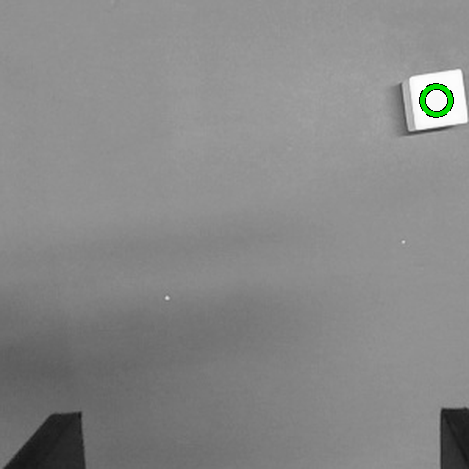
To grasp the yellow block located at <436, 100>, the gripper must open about 6.0 centimeters.
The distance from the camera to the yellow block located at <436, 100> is 55.2 centimeters.
